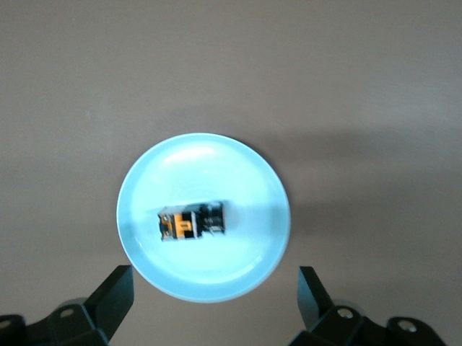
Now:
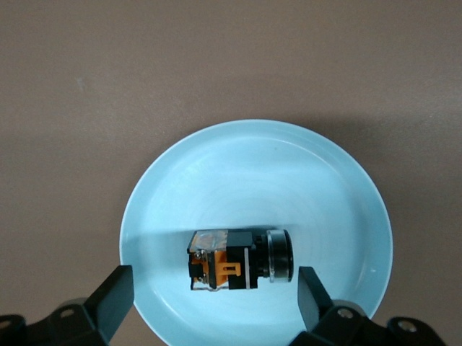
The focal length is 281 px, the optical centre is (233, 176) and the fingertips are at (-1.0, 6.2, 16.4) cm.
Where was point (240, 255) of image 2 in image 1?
[189, 216]
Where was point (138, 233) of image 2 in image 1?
[129, 209]
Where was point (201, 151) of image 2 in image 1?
[166, 154]
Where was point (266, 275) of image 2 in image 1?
[207, 230]
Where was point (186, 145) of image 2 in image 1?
[156, 151]
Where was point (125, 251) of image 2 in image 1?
[120, 221]
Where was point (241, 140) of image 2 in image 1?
[192, 147]
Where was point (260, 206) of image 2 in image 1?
[207, 188]
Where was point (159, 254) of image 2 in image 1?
[143, 222]
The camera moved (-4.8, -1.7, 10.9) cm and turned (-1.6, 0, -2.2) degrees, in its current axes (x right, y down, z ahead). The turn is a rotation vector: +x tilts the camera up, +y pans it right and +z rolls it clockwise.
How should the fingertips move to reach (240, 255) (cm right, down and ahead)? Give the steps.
Match in image 1: (189, 216)
Lens distortion: small
Corrected for the turn = (189, 216) rotated by (1.6, 0, 2.2) degrees = (188, 206)
Parallax in x = 188 - 240 = -52 px
Pixels from centre = 188 - 233 = -45 px
Depth = (focal length × move right - pixels from centre × move ahead) / parallax = (281 × (-4.8) - (-45) × 10.9) / (-52) = (-1348.8 - (-490.5)) / (-52) = -858.3 / (-52) = 16.5 cm
Right of the camera = (x - centre x) × depth / focal length = (240 - 233) × 16.5 / 281 = 0.4 cm
Down from the camera = (y - centre y) × depth / focal length = (255 - 176) × 16.5 / 281 = 4.6 cm
From the fingertips = (right, down, depth) - fingertips = (0.4, 4.6, 16.5) - (-1.0, 6.2, 16.4) = (1.4, -1.6, 0.1) cm
Would closing now pinch that exact spot? maybe
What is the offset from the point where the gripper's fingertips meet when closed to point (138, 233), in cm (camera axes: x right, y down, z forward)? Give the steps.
Match in image 1: (129, 209)
Lens distortion: small
Corrected for the turn = (129, 209) rotated by (1.6, 0, 2.2) degrees = (128, 197)
Parallax in y = 197 - 233 = -36 px
Pixels from centre = 197 - 176 = 21 px
Depth = (focal length × move down - pixels from centre × move ahead) / parallax = (281 × (-1.7) - 21 × 10.9) / (-36) = (-477.7 - 228.9) / (-36) = -706.6 / (-36) = 19.6 cm
Right of the camera = (x - centre x) × depth / focal length = (138 - 233) × 19.6 / 281 = -6.6 cm
Down from the camera = (y - centre y) × depth / focal length = (233 - 176) × 19.6 / 281 = 4.0 cm
From the fingertips = (right, down, depth) - fingertips = (-6.6, 4.0, 19.6) - (-1.0, 6.2, 16.4) = (-5.6, -2.2, 3.2) cm
Would closing now pinch that exact spot? no
